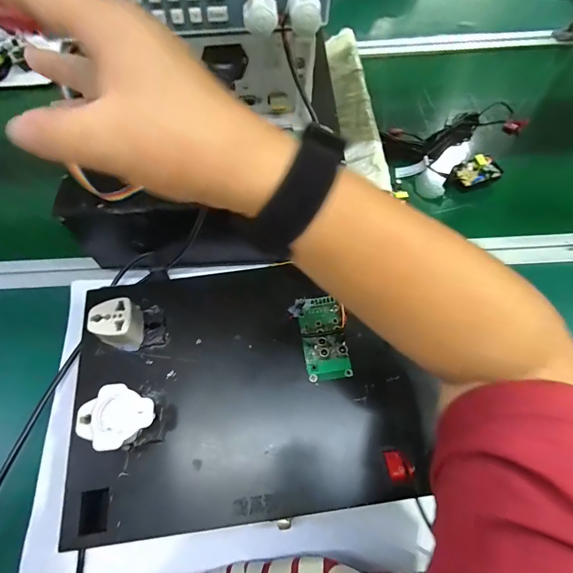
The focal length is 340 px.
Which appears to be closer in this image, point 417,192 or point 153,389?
point 153,389

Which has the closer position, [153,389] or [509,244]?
[153,389]

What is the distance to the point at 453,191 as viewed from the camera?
0.495 metres

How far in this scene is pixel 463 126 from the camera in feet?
1.776

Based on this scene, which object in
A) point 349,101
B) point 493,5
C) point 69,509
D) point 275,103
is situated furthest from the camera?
point 493,5

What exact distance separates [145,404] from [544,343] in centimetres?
26.5

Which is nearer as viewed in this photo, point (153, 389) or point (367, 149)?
point (153, 389)

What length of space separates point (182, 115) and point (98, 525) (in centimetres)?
29.9

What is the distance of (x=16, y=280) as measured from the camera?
43.1cm

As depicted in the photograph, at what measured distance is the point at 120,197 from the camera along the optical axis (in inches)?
13.32

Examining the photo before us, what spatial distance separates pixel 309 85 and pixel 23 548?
49.7 centimetres

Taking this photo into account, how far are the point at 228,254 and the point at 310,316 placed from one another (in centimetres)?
15.3

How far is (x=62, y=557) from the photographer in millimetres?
299

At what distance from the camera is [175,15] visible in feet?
0.827

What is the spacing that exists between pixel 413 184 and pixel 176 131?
1.465 feet

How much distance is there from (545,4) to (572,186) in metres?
0.401

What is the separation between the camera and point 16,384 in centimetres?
46.9

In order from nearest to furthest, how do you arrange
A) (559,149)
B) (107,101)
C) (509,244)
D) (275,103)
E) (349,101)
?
(107,101), (275,103), (509,244), (349,101), (559,149)

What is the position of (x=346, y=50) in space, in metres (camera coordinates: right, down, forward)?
(0.094, -0.371, 0.564)

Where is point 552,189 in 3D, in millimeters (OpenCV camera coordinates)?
(469, -170, 630)

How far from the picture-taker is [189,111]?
0.133 m

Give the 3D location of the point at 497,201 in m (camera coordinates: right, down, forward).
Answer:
(0.414, -0.165, 0.696)

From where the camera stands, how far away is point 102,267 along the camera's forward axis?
431mm
